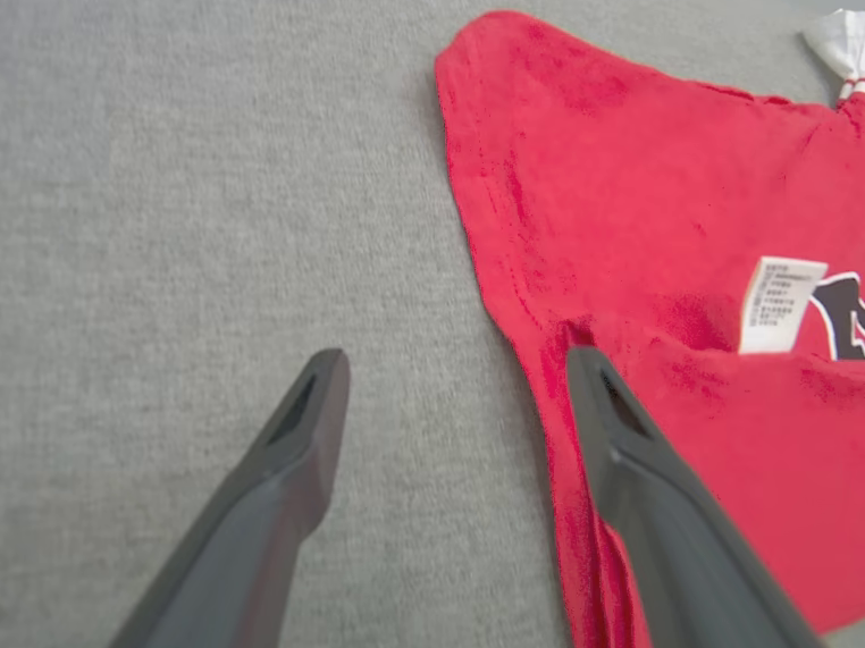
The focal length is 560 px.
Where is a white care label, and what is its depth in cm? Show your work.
Location: (787, 277)
Edge pixels: (754, 352), (795, 259)
Size in the image = √((795 - 754)² + (352 - 259)²) = 102 px
Actual size ≈ 3.4 cm
Distance = focal length × actual size / size in the image = 560 × 3.4 / 102 = 18.7 cm
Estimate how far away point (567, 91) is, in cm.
22.1
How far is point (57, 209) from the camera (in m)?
0.140
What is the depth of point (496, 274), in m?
0.174
